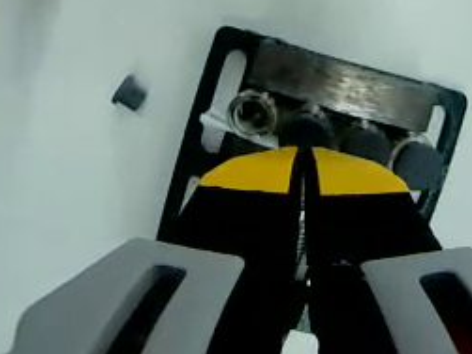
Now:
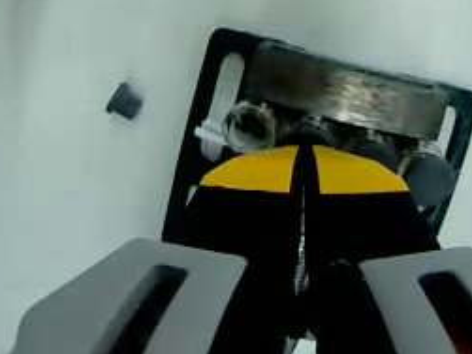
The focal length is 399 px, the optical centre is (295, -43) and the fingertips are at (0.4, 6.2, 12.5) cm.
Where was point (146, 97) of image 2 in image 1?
[151, 89]
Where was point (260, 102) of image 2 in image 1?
[262, 91]
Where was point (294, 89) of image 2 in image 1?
[294, 80]
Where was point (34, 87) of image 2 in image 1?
[41, 80]
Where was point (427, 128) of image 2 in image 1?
[418, 119]
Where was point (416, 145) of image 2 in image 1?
[407, 136]
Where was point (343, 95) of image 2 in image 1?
[339, 86]
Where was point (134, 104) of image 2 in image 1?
[139, 96]
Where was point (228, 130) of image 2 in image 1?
[231, 118]
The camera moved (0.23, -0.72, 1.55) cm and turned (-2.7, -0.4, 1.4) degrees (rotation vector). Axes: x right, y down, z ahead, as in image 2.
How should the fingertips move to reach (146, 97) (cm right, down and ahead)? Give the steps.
Match in image 1: (151, 89)
Lens distortion: significant, but it mostly cancels in the depth
Without the rotation = (151, 89) rotated by (2.7, 0.4, -1.4) degrees = (159, 72)
Shift in y = 72 - 97 = -25 px
Pixels from centre = 72 - (-43) = 115 px
Depth = (focal length × move down - pixels from centre × move ahead) / shift = (399 × (-0.72) - 115 × 1.55) / (-25) = (-287.28 - 178.25) / (-25) = -465.53 / (-25) = 18.6 cm
Right of the camera ≈ -7.6 cm
Down from the camera ≈ 7.2 cm
Offset = (right, down, depth) - fingertips = (-7.6, 7.2, 18.6) - (0.4, 6.2, 12.5) = (-8.0, 1.0, 6.1) cm
Would the fingertips close on that exact spot? no
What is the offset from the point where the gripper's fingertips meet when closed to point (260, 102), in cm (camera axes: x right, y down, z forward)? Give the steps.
Match in image 1: (262, 91)
Lens distortion: small
Without the rotation = (262, 91) rotated by (2.7, 0.4, -1.4) degrees = (268, 71)
Shift in y = 71 - 102 = -31 px
Pixels from centre = 71 - (-43) = 114 px
Depth = (focal length × move down - pixels from centre × move ahead) / shift = (399 × (-0.72) - 114 × 1.55) / (-31) = (-287.28 - 176.7) / (-31) = -463.98 / (-31) = 15.0 cm
Right of the camera ≈ -1.4 cm
Down from the camera ≈ 5.7 cm
Offset = (right, down, depth) - fingertips = (-1.4, 5.7, 15.0) - (0.4, 6.2, 12.5) = (-1.8, -0.5, 2.5) cm
Would the fingertips close on that exact spot? no
